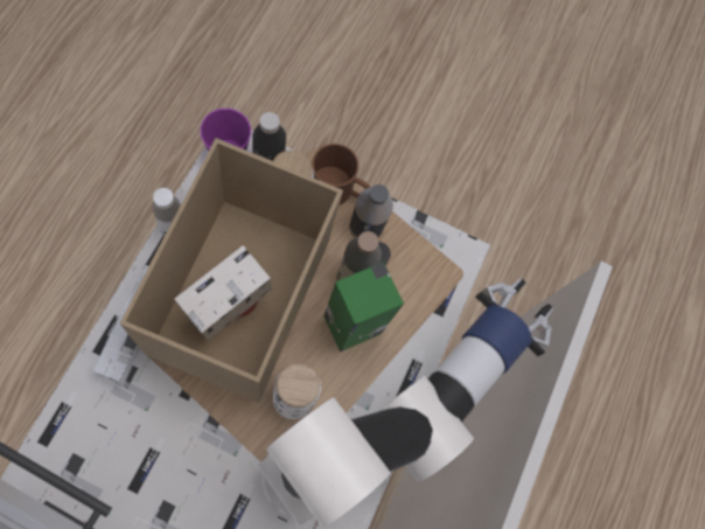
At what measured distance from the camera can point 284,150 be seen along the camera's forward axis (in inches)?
45.50

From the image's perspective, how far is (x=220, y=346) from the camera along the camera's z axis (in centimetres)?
113.8

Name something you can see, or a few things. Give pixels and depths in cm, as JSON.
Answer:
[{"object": "box", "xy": [224, 292], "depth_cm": 101.2}, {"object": "bottle", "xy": [360, 255], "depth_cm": 105.3}, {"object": "cup", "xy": [225, 129], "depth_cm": 122.5}]

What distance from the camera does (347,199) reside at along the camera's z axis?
1.24 meters

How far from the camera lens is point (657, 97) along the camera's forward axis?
2.48m

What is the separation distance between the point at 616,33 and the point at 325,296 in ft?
6.21

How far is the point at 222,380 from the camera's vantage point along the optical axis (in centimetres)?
103.5

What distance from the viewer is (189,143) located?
2.21 meters

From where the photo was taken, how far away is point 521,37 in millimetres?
2488

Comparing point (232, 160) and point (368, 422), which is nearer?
point (368, 422)

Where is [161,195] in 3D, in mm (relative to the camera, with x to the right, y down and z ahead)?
(-296, -107, 1076)

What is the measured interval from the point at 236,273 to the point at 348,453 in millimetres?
381

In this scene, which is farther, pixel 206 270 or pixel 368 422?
pixel 206 270

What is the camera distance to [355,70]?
2365 millimetres

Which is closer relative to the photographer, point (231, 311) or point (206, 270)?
point (231, 311)

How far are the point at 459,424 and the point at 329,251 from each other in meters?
0.42

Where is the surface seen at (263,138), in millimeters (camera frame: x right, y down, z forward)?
(-143, -200, 1112)

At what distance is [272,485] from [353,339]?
250 millimetres
